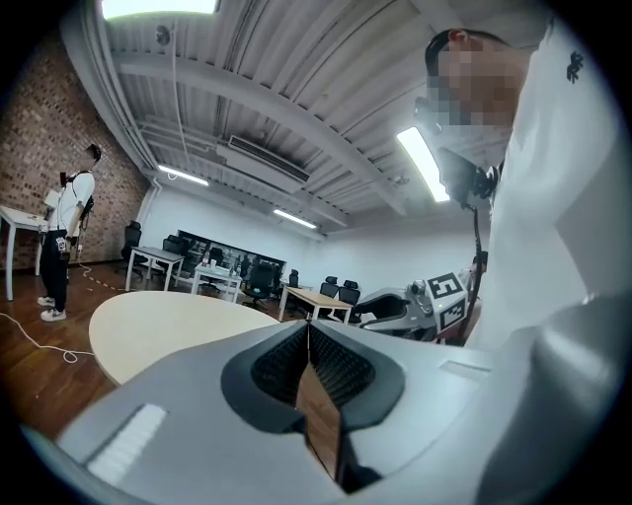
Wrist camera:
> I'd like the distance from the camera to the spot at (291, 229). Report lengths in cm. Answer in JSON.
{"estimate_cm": 343.3}
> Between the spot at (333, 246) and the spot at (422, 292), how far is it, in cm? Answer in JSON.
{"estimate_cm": 304.5}
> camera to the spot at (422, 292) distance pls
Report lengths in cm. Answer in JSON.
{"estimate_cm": 18.5}
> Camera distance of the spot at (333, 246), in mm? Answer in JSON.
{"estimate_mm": 3211}
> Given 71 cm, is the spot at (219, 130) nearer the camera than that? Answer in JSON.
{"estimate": false}
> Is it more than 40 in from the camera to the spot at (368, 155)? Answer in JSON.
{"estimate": true}
